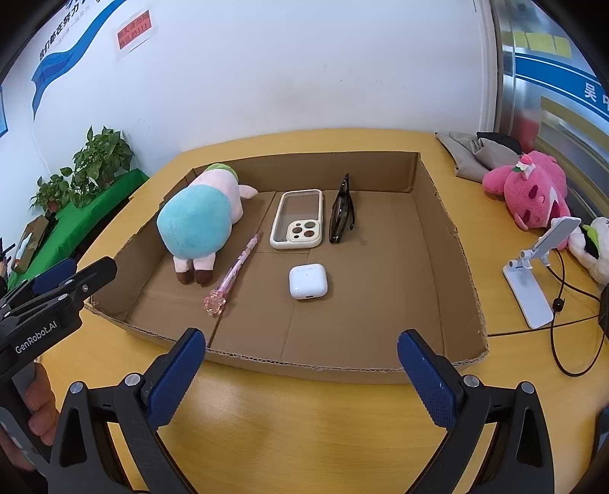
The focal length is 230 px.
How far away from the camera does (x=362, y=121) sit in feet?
2.338

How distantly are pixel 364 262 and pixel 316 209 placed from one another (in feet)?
0.419

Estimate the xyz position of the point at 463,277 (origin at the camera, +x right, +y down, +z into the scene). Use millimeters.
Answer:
(146, 14, 175)

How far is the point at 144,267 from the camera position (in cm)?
32.3

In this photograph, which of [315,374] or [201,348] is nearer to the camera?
[201,348]

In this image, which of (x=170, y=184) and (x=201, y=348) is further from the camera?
(x=170, y=184)

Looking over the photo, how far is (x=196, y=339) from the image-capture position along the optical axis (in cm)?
9.5

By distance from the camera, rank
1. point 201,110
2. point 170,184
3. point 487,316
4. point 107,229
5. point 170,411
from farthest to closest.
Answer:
point 201,110
point 170,184
point 107,229
point 487,316
point 170,411

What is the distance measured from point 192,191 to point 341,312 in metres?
0.242

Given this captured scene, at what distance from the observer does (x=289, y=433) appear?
17.1cm

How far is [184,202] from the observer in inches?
10.29

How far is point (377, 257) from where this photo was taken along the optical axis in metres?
0.294

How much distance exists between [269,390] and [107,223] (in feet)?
3.890

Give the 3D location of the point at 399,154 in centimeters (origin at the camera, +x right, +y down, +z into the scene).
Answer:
(16.2, -18.0, 33.6)

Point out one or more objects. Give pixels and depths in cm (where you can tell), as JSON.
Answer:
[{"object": "white plush", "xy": [593, 243]}, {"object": "black cable", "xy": [559, 303]}, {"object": "pink plush bear", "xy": [533, 193]}, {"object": "crumpled grey garment", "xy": [472, 151], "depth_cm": 43.3}, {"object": "wooden table", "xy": [324, 418], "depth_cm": 17.8}, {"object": "white folding phone stand", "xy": [533, 281]}]

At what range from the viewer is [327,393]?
0.194 meters

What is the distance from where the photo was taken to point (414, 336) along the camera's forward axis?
0.305 ft

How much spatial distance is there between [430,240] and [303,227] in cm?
18.0
